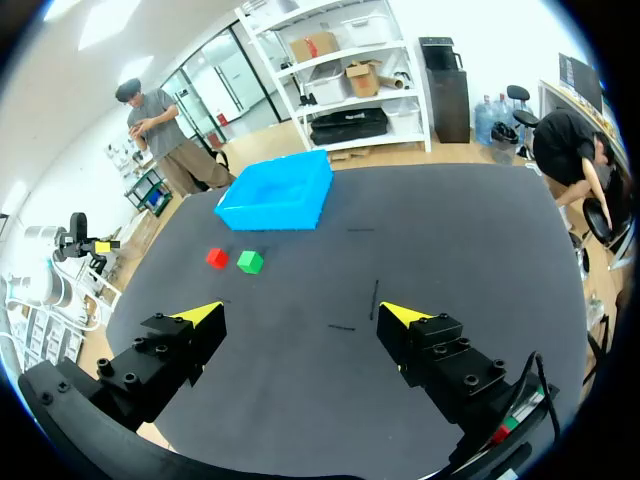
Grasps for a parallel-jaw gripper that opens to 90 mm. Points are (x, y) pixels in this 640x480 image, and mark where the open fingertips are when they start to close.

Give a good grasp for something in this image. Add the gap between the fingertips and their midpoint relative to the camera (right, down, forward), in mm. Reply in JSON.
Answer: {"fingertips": [[211, 270], [228, 250]], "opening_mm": 59, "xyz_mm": [-189, 58, 420]}

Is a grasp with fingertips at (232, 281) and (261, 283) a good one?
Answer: No

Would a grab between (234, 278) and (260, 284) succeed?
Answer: No

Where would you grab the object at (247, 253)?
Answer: [[246, 281], [260, 249]]

